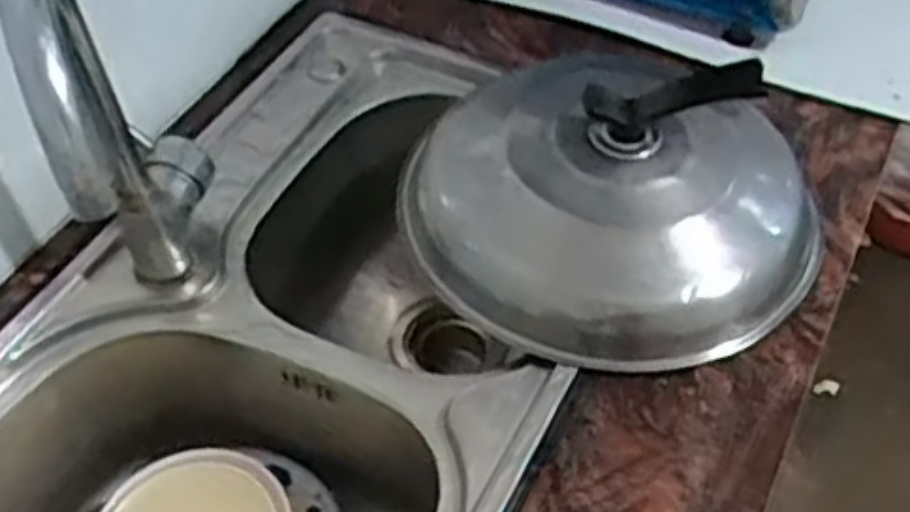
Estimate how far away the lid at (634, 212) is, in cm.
83.1
